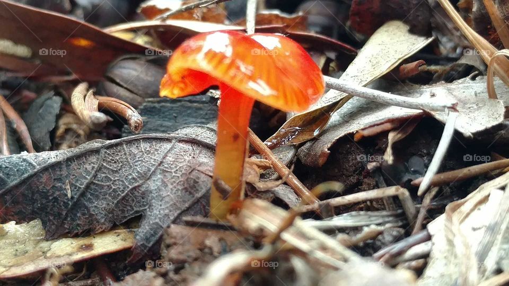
<question>i need the depth for the spot at pixel x=70, y=206
Give it in centimeters.</question>
<answer>10.7 centimetres, roughly.</answer>
<question>Measured from the camera, is the white stick at x=390, y=97 farther than the curled dry leaf at x=356, y=73? True or false?</question>
<answer>False</answer>
<question>depth of the mushroom stem at x=230, y=150
Give it in centimeters.</question>
<answer>Roughly 10.3 centimetres.</answer>
<question>How far is the spot at pixel x=396, y=88 beyond the spot at pixel x=39, y=197 as seen from the camera in centimeters?</question>
<answer>By about 2.3 centimetres.</answer>
<question>How far does the camera sit from the red mushroom at x=240, y=90 in centimeters?</question>
<answer>Its depth is about 9.3 centimetres.</answer>
<question>What's the depth to the spot at pixel x=36, y=179 in centimeters?</question>
<answer>It's roughly 10.8 centimetres from the lens.</answer>
